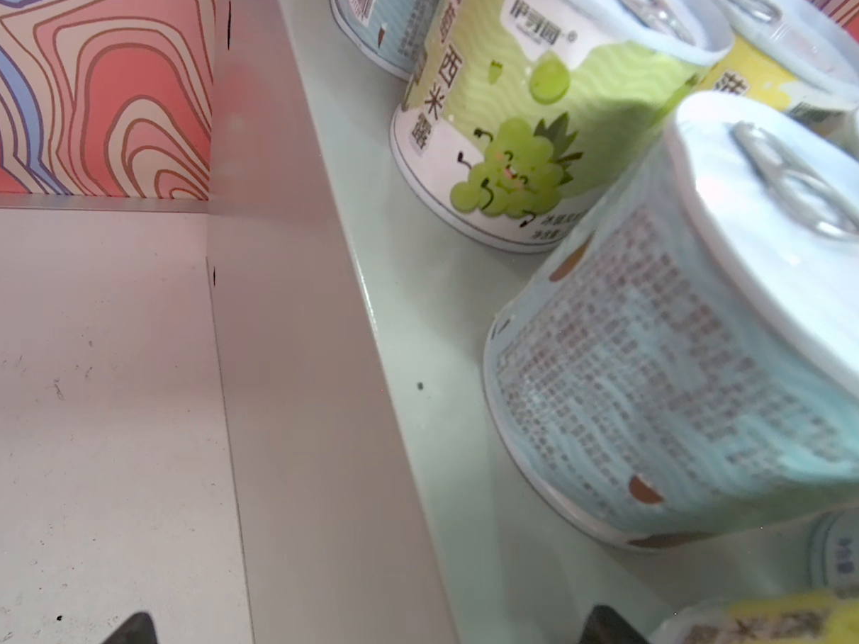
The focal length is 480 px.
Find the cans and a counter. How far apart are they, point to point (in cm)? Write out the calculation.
Cans: pixel (712, 365), depth ≈ 7.4 cm
Counter: pixel (475, 557), depth ≈ 10.2 cm
Offset in the image plane ≈ 4.9 cm
Depth offset = 10.2 − 7.4 = 2.8 cm
Straight-line distance = √(offset in the image plane² + depth offset²) = √(4.9² + 2.8²) = 5.6 cm
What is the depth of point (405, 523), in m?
0.111
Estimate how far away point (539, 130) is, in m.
0.124
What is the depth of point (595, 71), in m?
0.111
